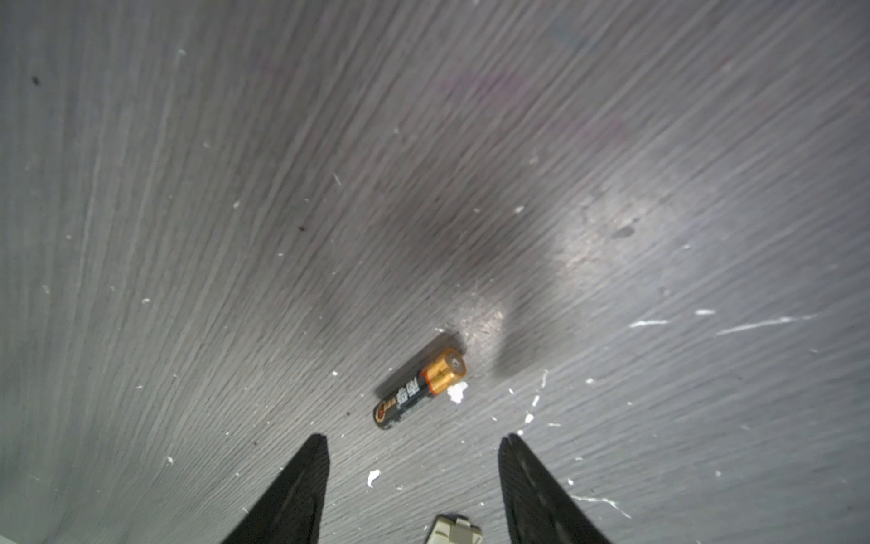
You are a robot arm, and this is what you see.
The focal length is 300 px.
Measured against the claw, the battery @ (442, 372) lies right.
